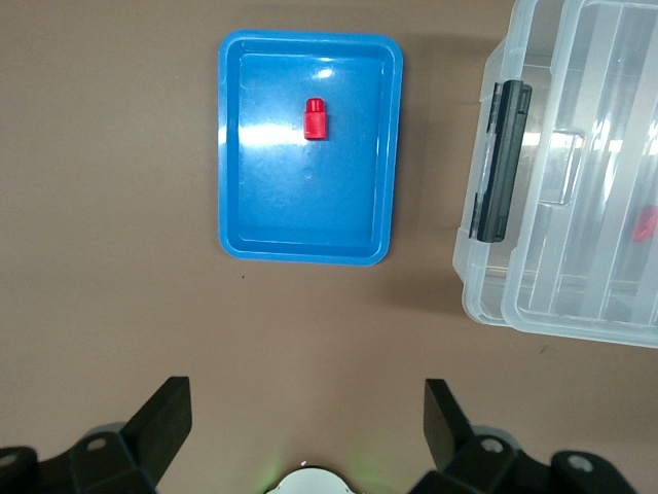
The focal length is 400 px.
Please give distance of the blue tray @ <231, 154> from the spot at <332, 37>. [centimetres] 22
depth of the small red block @ <316, 117>
[centimetres] 57
How far from the camera would you say the blue tray @ <231, 154> is? [centimetres] 60
Estimate the camera's range to the spot at <446, 186>. [centimetres] 62
Find the depth of the spot at <451, 29>. [centimetres] 57
Estimate the depth separation of the spot at <496, 358> relative to the spot at <332, 37>. [centimetres] 12
Give me the depth of the spot at <121, 118>. [centimetres] 61
